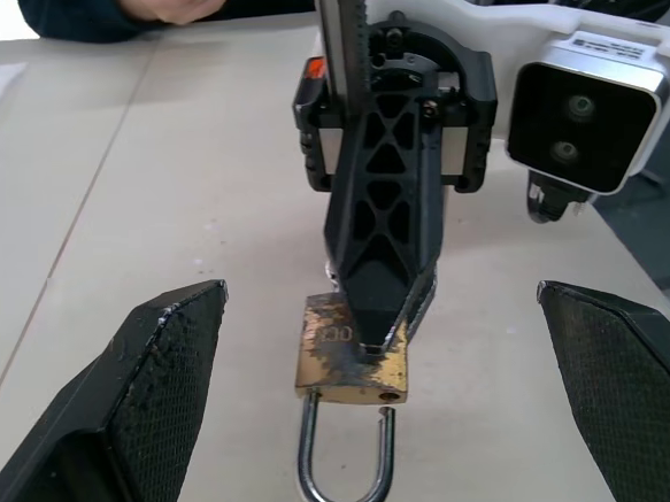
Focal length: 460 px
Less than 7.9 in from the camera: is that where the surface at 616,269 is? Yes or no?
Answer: no
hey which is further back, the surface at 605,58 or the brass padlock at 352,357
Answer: the surface at 605,58
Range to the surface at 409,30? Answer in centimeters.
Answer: about 13.6 cm
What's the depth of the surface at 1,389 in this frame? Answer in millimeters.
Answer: about 239 mm
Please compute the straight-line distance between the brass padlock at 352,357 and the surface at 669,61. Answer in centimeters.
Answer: about 11.9 cm
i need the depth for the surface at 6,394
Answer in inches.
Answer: about 9.3 in
